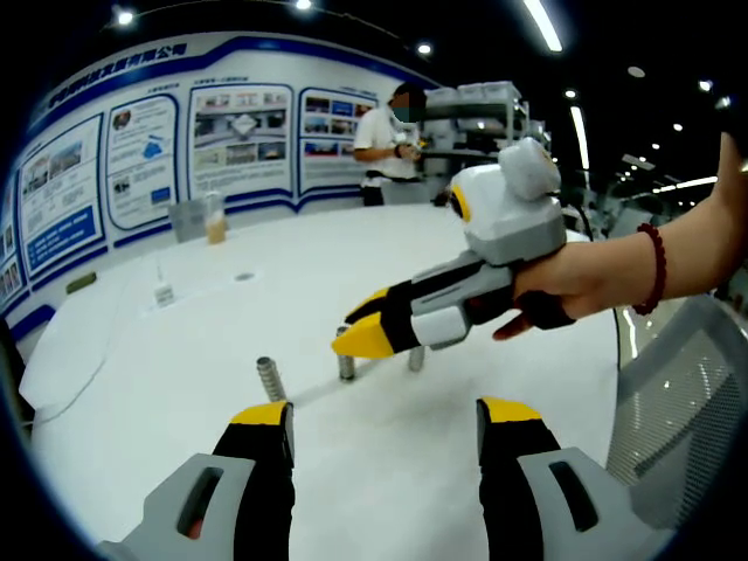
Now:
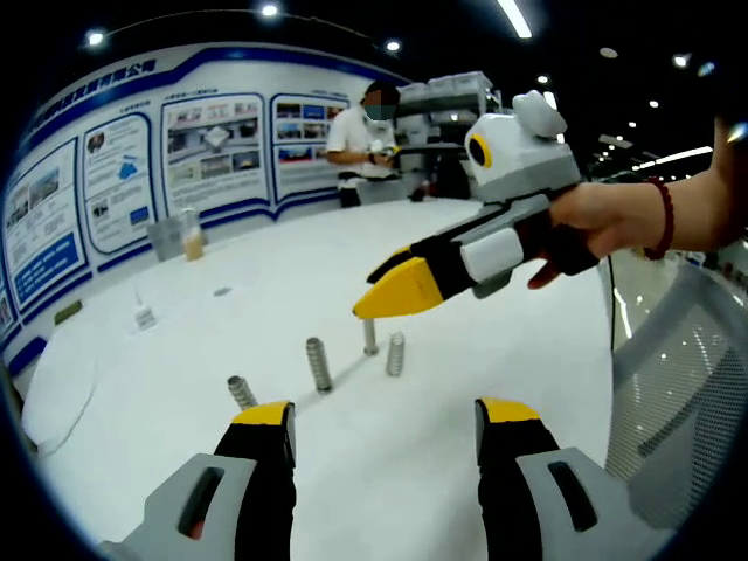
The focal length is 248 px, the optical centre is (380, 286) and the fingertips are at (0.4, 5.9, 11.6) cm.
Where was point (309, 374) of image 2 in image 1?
[334, 361]
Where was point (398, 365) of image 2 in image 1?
[420, 361]
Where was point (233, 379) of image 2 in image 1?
[262, 359]
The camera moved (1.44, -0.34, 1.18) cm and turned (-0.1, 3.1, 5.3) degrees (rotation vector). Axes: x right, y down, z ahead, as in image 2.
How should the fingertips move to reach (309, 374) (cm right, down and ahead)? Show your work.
In image 1: (334, 361)
Lens distortion: too large to triangulate
Depth ≈ 23.4 cm
Right of the camera ≈ -7.2 cm
Down from the camera ≈ 9.0 cm
From the fingertips = (right, down, depth) - fingertips = (-7.2, 9.0, 23.4) - (0.4, 5.9, 11.6) = (-7.6, 3.1, 11.8) cm
Between the fingers? no
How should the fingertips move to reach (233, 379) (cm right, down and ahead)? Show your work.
In image 1: (262, 359)
Lens distortion: too large to triangulate
Depth ≈ 15.0 cm
Right of the camera ≈ -10.8 cm
Down from the camera ≈ 6.8 cm
From the fingertips = (right, down, depth) - fingertips = (-10.8, 6.8, 15.0) - (0.4, 5.9, 11.6) = (-11.2, 0.9, 3.4) cm
Between the fingers? no
